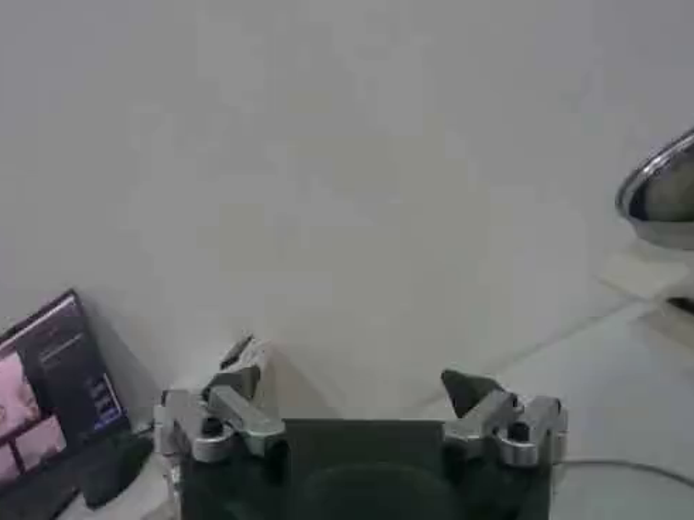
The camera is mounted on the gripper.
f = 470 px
<question>Check: pixel (12,168) nearer than 0.4 meters to camera? Answer yes or no.</question>
<answer>no</answer>
<question>Please tell me the depth of pixel (652,263) as seen from the camera.</question>
<answer>0.322 meters</answer>
<question>Estimate depth: pixel (109,297).</question>
<answer>0.767 meters</answer>
<question>Pixel (4,418) vs pixel (279,82): is the first one farther from the camera? Answer yes or no.</question>
<answer>yes</answer>
